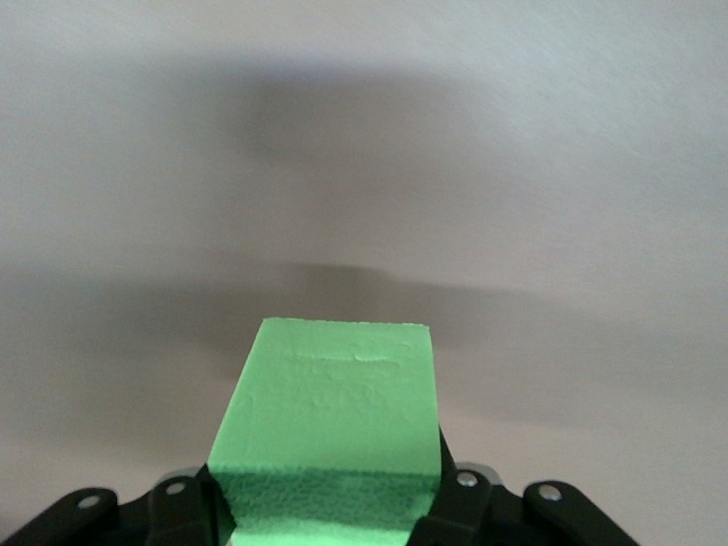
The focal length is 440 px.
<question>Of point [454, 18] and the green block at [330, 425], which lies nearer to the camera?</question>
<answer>The green block at [330, 425].</answer>
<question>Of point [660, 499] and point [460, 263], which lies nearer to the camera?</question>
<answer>Point [460, 263].</answer>
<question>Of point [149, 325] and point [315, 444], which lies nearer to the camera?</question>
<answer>Point [315, 444].</answer>
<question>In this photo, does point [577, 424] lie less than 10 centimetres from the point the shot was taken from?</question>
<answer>Nope.</answer>
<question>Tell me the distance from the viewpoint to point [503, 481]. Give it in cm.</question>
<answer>26.2 centimetres.</answer>
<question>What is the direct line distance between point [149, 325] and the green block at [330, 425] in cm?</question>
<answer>17.2 centimetres.</answer>
